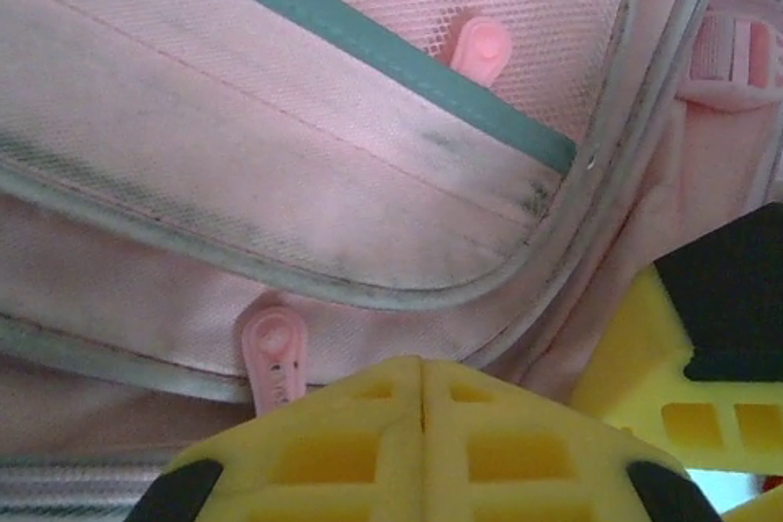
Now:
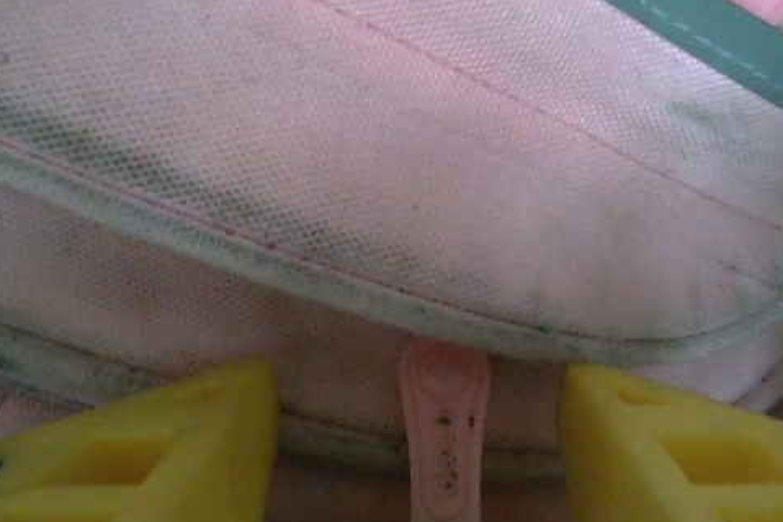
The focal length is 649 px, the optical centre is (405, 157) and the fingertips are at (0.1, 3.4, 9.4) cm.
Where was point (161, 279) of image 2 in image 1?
[65, 257]
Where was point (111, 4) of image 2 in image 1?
[49, 63]
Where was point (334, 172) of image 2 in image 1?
[200, 172]
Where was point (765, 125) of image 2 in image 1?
[484, 148]
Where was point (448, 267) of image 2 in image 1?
[279, 234]
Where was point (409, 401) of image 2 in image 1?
[250, 356]
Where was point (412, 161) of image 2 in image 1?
[252, 167]
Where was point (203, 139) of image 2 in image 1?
[111, 149]
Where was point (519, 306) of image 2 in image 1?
[328, 263]
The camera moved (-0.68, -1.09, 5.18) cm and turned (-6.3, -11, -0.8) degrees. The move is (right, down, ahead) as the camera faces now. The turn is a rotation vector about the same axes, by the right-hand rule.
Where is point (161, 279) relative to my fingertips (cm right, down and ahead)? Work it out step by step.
In image 1: (65, 257)
Lens distortion: small
Without the rotation = (65, 257) rotated by (6.3, 11, 0.8) degrees = (213, 176)
Disparity in y = 176 - 279 = -103 px
Pixels from centre = 176 - 157 = 19 px
Depth = (focal length * move down - pixels from centre * move ahead) / disparity = (649 * (-1.09) - 19 * 5.18) / (-103) = (-707.41 - 98.42) / (-103) = -805.83 / (-103) = 7.8 cm
Right of the camera = (x - centre x) * depth / focal length = (161 - 405) * 7.8 / 649 = -2.9 cm
Down from the camera = (y - centre y) * depth / focal length = (279 - 157) * 7.8 / 649 = 1.5 cm
From the fingertips = (right, down, depth) - fingertips = (-2.9, 1.5, 7.8) - (0.1, 3.4, 9.4) = (-3.0, -1.9, -1.6) cm
Between the fingers? no
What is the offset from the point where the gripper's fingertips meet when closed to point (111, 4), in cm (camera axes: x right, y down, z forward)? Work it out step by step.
In image 1: (49, 63)
Lens distortion: small
Without the rotation = (49, 63) rotated by (6.3, 11, 0.8) degrees = (193, -5)
Disparity in x = 193 - 111 = 82 px
Pixels from centre = 193 - 405 = -212 px
Depth = (focal length * move right - pixels from centre * move ahead) / disparity = (649 * (-0.68) - (-212) * 5.18) / 82 = (-441.32 - (-1098.16)) / 82 = 656.84 / 82 = 8.0 cm
Right of the camera = (x - centre x) * depth / focal length = (111 - 405) * 8.0 / 649 = -3.6 cm
Down from the camera = (y - centre y) * depth / focal length = (4 - 157) * 8.0 / 649 = -1.9 cm
From the fingertips = (right, down, depth) - fingertips = (-3.6, -1.9, 8.0) - (0.1, 3.4, 9.4) = (-3.7, -5.3, -1.4) cm
Between the fingers? no
